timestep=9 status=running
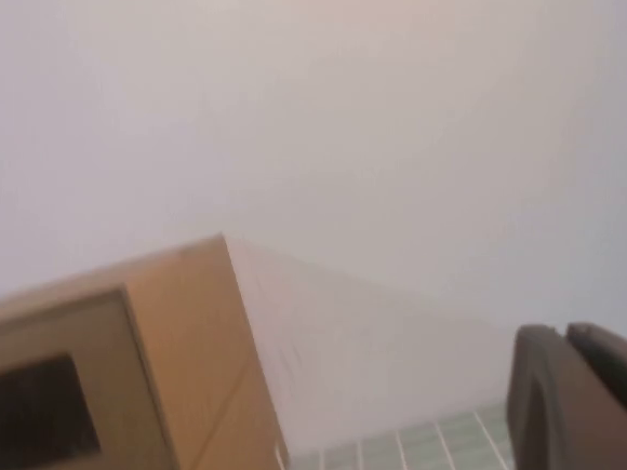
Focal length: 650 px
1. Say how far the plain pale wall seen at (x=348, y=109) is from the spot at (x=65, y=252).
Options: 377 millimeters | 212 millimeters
377 millimeters
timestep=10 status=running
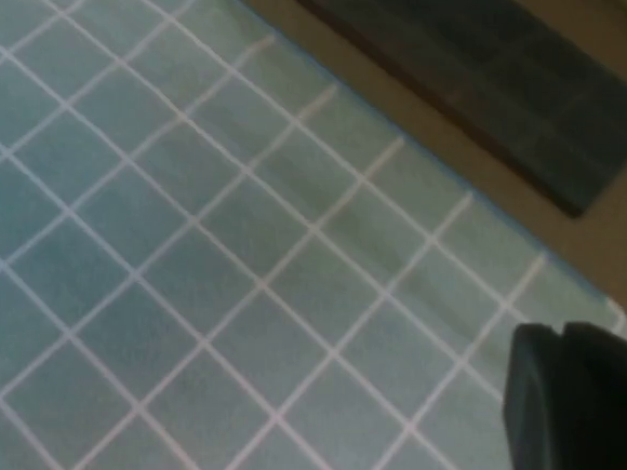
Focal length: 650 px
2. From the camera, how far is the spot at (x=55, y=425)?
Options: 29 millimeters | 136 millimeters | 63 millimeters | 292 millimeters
292 millimeters
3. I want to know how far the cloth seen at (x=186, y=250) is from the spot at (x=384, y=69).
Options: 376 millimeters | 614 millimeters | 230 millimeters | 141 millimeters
141 millimeters
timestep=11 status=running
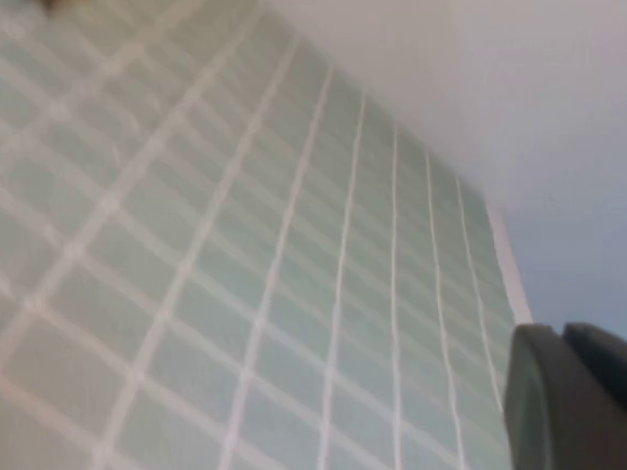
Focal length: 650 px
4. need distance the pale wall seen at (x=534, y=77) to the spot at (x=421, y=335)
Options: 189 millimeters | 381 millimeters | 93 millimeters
381 millimeters
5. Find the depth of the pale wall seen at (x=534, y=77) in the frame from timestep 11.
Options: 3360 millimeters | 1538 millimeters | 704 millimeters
704 millimeters
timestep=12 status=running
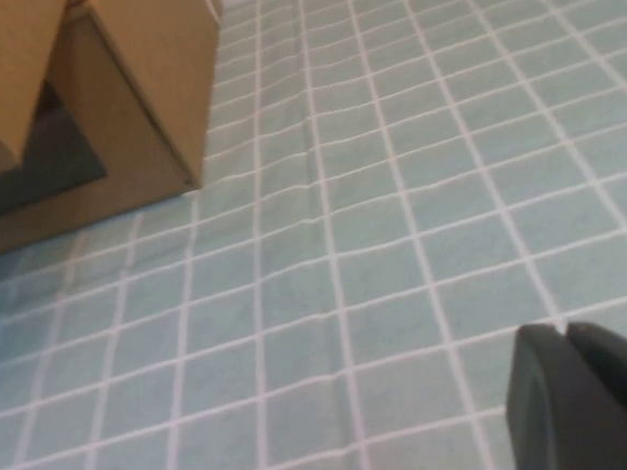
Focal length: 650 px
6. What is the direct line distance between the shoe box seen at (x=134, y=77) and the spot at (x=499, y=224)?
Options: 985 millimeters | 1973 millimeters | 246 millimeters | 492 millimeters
246 millimeters
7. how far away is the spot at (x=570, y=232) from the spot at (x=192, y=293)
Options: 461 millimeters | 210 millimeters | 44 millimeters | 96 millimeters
210 millimeters
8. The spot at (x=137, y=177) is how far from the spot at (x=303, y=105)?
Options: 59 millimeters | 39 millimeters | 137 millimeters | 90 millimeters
137 millimeters
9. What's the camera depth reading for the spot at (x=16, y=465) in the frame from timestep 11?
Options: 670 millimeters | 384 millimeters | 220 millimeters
220 millimeters
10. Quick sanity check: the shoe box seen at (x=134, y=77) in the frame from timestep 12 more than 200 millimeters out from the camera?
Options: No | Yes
Yes
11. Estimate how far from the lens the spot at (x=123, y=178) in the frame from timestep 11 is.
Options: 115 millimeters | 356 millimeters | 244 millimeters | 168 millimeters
356 millimeters
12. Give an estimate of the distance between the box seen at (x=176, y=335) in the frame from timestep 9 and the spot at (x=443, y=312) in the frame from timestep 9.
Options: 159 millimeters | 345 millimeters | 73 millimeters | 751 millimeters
345 millimeters
